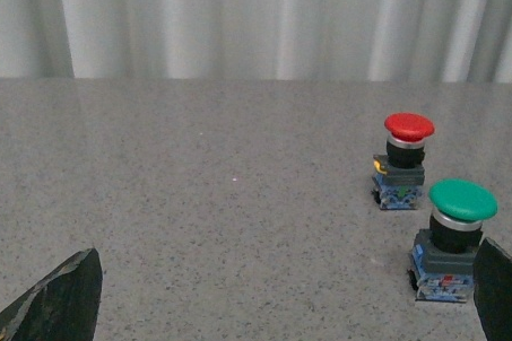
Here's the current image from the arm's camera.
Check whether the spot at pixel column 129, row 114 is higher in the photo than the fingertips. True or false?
true
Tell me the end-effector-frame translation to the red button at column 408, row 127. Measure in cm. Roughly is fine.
right by 12 cm, down by 8 cm and forward by 24 cm
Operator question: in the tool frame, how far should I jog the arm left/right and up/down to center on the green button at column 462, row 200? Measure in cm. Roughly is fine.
right by 12 cm and down by 9 cm
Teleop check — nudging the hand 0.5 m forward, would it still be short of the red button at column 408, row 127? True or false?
false
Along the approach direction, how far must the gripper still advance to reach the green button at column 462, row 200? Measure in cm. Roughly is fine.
about 14 cm
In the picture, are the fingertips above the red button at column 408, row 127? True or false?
false
